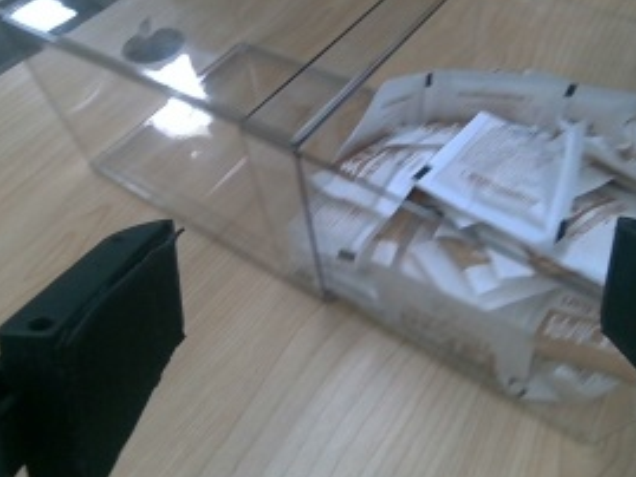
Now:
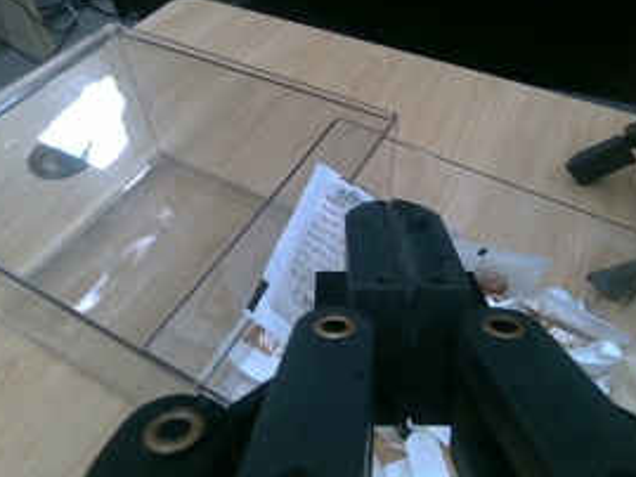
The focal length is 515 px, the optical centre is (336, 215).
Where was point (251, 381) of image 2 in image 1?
[335, 200]
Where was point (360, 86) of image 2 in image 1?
out of view
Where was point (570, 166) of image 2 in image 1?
out of view
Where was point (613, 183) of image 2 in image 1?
out of view
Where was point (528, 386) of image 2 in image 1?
on the gripper
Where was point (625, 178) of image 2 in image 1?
out of view
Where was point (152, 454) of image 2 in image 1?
on the gripper
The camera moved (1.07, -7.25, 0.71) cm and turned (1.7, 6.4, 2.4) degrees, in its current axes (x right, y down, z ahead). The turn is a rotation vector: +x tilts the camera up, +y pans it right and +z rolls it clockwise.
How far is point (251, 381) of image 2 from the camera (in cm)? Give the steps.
Same point in image 1: (335, 200)
Lens distortion: small
Corrected for the turn = (335, 200) rotated by (-1.7, -6.4, -2.4) degrees = (277, 217)
Parallax in y = 217 − 381 = -164 px
Pixels from centre = 217 − 215 = 2 px
Depth = (focal length × move down − pixels from centre × move ahead) / parallax = (515 × (-7.25) − 2 × 0.71) / (-164) = (-3733.75 − 1.42) / (-164) = -3735.17 / (-164) = 22.8 cm
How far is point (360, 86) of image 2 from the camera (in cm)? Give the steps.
Same point in image 1: out of view, so can't triangulate
Depth ≈ 45.0 cm
